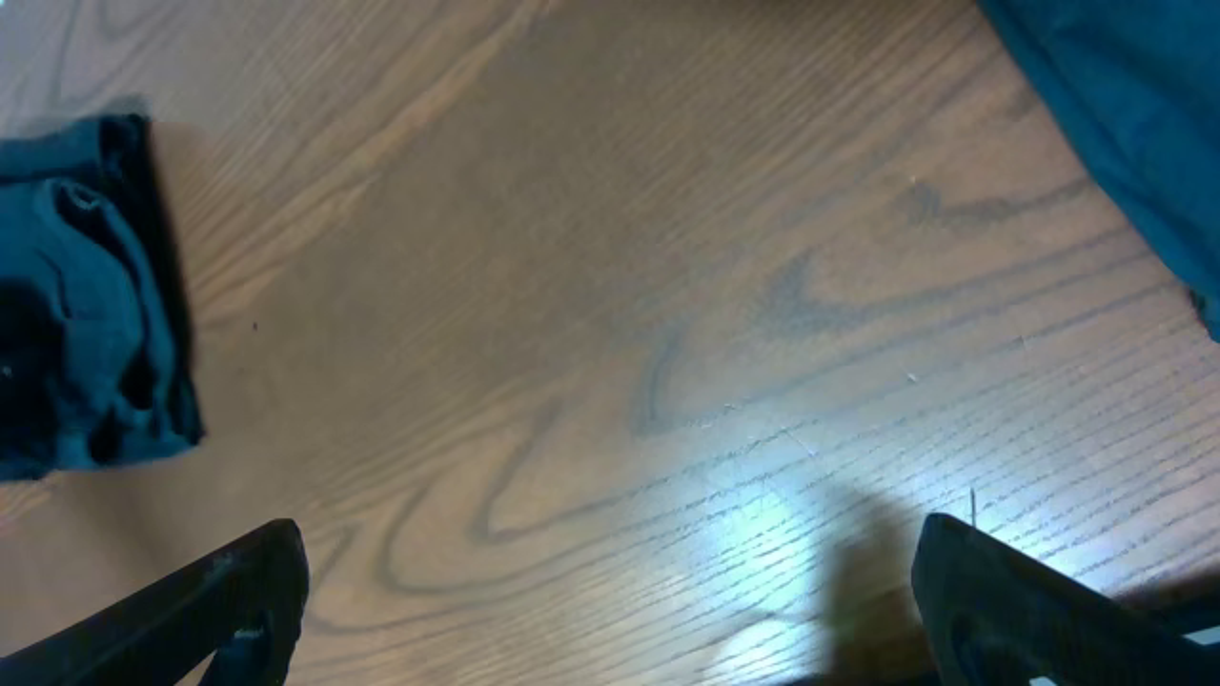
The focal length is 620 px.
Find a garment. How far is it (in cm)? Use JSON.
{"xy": [100, 410], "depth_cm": 48.8}
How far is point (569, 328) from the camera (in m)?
0.349
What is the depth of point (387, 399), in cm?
40.8
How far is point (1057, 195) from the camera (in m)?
0.253
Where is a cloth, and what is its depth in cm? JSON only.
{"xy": [1116, 58], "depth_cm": 23.3}
